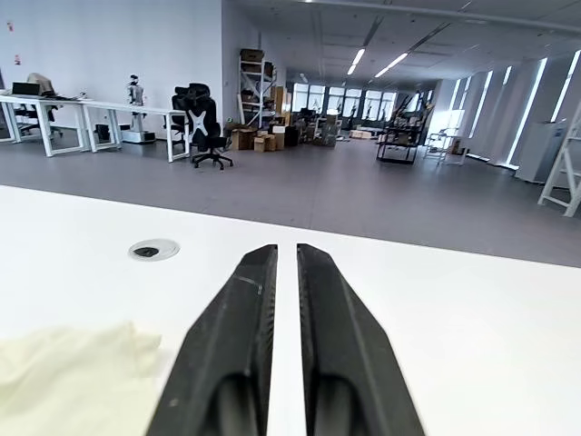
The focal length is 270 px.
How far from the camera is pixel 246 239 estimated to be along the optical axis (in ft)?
1.308

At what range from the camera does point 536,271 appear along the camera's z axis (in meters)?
0.391

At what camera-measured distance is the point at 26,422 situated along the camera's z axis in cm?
14.8

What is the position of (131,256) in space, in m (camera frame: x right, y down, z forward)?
(-0.189, 0.028, 0.329)

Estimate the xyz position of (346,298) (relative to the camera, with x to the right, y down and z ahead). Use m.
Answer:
(0.013, 0.015, 0.065)

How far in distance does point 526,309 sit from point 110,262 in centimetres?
47.3

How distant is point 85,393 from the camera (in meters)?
0.170

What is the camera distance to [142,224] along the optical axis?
1.332ft

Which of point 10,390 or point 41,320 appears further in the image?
point 41,320

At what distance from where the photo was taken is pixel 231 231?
1.365 ft

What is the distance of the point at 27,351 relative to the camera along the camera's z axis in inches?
7.55

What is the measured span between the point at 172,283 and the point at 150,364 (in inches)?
4.21

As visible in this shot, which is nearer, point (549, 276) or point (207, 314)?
point (207, 314)

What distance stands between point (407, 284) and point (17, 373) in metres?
0.355

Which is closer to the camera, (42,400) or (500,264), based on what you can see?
(42,400)

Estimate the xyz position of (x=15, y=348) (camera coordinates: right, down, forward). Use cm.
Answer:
(-19.5, 8.2, 19.2)

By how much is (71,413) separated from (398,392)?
196 millimetres

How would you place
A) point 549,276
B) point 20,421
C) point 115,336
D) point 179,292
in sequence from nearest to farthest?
point 20,421, point 115,336, point 179,292, point 549,276

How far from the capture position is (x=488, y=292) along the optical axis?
1.086 feet

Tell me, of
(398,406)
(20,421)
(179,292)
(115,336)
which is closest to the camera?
(398,406)

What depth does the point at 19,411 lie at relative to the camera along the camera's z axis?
0.153m

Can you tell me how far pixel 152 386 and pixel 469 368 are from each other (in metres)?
0.244

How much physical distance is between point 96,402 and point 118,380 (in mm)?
18
